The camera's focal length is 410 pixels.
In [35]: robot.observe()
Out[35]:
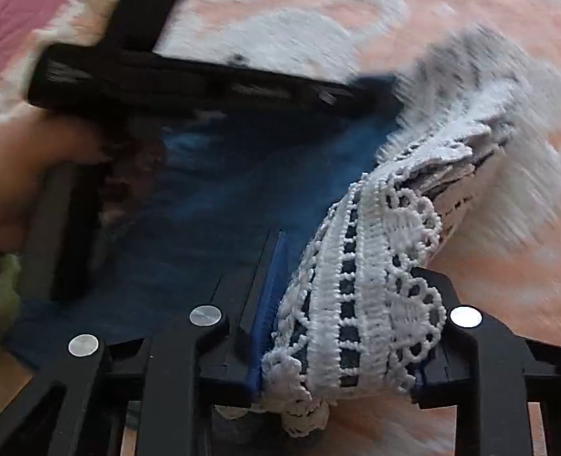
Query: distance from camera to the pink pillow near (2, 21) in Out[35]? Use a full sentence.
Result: The pink pillow near (2, 21) in Out[35] sits 596 millimetres from the camera.
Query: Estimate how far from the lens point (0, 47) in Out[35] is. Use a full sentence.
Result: The depth of point (0, 47) in Out[35] is 587 millimetres.
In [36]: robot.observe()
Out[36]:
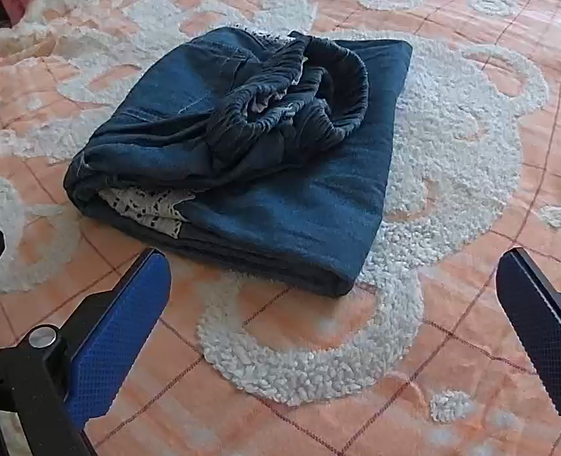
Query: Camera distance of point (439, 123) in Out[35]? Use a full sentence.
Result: The depth at point (439, 123) in Out[35] is 145 millimetres.
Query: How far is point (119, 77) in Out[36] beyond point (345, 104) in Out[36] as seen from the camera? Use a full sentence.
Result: The additional distance from the camera to point (119, 77) in Out[36], beyond point (345, 104) in Out[36], is 125 millimetres.
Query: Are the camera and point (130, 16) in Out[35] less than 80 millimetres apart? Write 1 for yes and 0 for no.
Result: 0
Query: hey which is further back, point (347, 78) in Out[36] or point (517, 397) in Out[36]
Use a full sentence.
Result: Comparing point (517, 397) in Out[36] and point (347, 78) in Out[36], the more distant object is point (347, 78) in Out[36].
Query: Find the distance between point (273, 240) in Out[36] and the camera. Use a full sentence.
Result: Point (273, 240) in Out[36] lies at roughly 196 millimetres from the camera.
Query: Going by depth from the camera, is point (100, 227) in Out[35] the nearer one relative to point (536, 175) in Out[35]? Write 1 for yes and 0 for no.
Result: 0
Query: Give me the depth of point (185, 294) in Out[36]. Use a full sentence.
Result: The camera sees point (185, 294) in Out[36] at a depth of 211 millimetres.
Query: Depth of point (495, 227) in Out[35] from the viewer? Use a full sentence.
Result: From the lens, point (495, 227) in Out[35] is about 153 millimetres away.
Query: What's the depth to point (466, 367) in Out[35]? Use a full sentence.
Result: The camera is separated from point (466, 367) in Out[35] by 70 millimetres.
